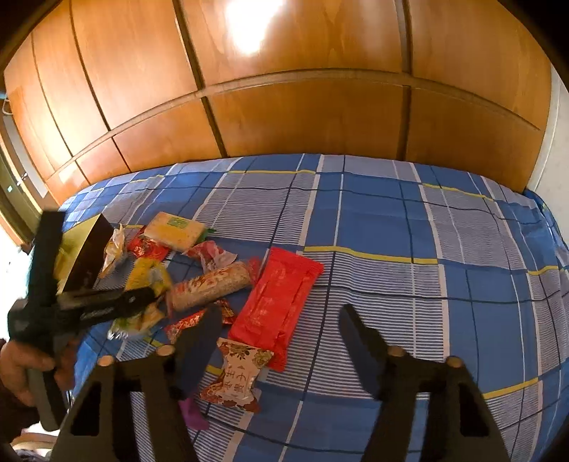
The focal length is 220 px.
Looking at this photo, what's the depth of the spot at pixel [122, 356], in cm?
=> about 18.5 cm
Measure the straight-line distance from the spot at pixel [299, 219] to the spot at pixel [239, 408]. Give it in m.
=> about 0.228 m
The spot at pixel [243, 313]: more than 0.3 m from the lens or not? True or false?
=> false
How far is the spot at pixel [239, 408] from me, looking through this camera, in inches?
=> about 5.8 in
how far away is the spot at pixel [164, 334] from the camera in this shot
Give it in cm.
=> about 20.3 cm
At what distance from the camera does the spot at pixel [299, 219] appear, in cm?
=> about 28.1 cm
